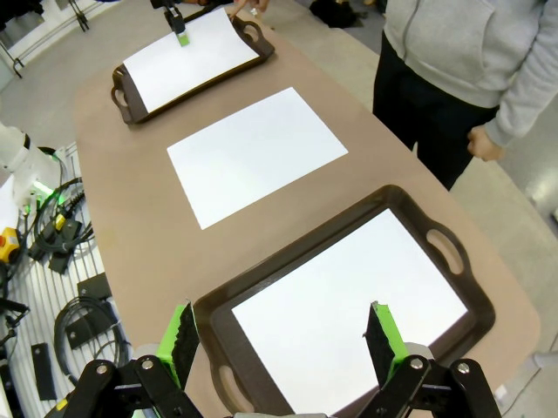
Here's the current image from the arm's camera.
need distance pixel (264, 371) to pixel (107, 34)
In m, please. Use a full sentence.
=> Between pixel (264, 371) and pixel (107, 34), the distance is 3.441 metres.
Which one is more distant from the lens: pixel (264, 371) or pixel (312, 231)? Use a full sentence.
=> In terms of distance to the camera, between pixel (264, 371) and pixel (312, 231) the larger belongs to pixel (312, 231).
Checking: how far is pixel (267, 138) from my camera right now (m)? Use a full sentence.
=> From the lens, pixel (267, 138) is about 0.592 metres away.
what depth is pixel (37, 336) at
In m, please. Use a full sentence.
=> The distance from the camera to pixel (37, 336) comes out to 0.609 metres.
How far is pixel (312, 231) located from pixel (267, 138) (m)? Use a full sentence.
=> A string stretched from pixel (312, 231) to pixel (267, 138) would measure 0.212 metres.
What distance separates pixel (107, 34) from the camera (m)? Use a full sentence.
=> Looking through the camera, pixel (107, 34) is about 2.509 metres away.
